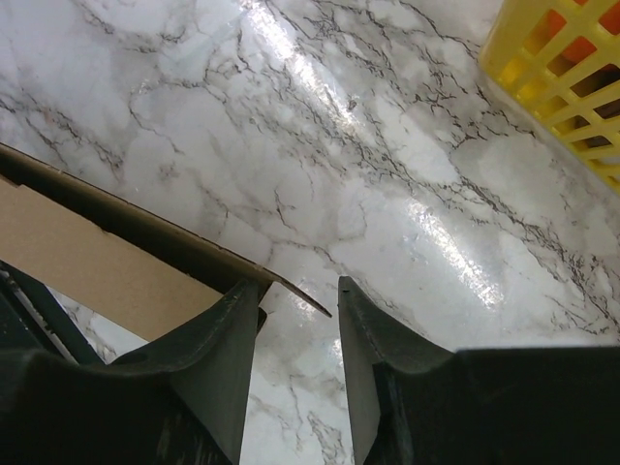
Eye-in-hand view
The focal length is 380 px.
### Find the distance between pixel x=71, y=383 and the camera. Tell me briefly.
Relative to the camera, pixel x=71, y=383 sits at a depth of 40 millimetres.

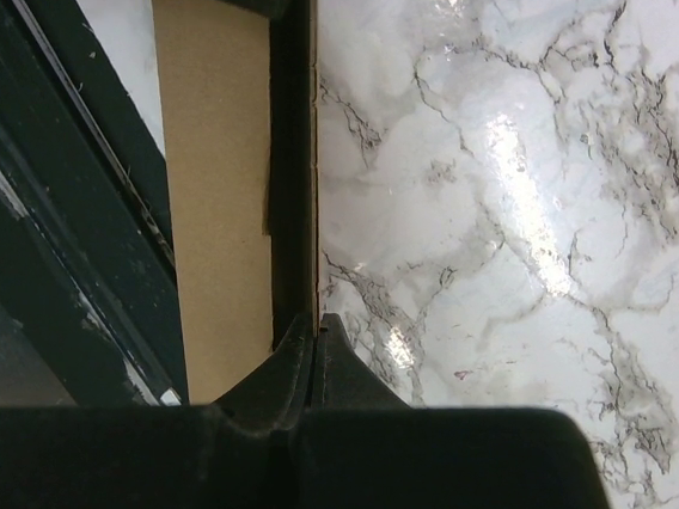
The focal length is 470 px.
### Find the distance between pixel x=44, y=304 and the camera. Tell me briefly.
Relative to the camera, pixel x=44, y=304 sits at a depth of 315 millimetres.

